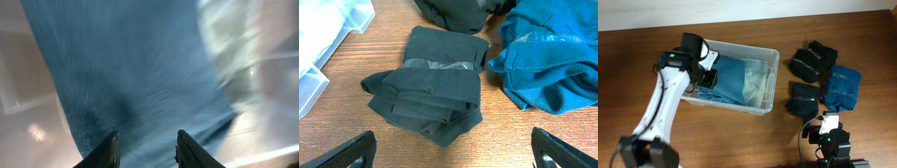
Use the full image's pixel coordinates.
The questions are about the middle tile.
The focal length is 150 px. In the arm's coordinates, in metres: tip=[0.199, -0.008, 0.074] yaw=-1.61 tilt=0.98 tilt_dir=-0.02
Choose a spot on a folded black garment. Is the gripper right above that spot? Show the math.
Folded black garment: pixel (434, 93)
Spot straight below the gripper: (449, 155)
Offset right in the image: about -0.014 m
Offset up in the image: about 0.053 m
Image right, in the arm's axes = (cos(yaw), sin(yaw)) = (cos(-1.61), sin(-1.61)) = (-0.039, -0.999)
Image up, in the arm's axes = (-sin(yaw), cos(yaw)) = (0.999, -0.039)
Move = offset right * image right + offset up * image up = -0.014 * (-0.039, -0.999) + 0.053 * (0.999, -0.039) = (0.053, 0.012) m
Target = tip + move = (0.199, -0.008) + (0.053, 0.012) = (0.252, 0.004) m
Distance to move = sqrt(0.053^2 + 0.012^2) = 0.054 m
Lined up (within 0.02 m)? 0.054 >= 0.02, so no
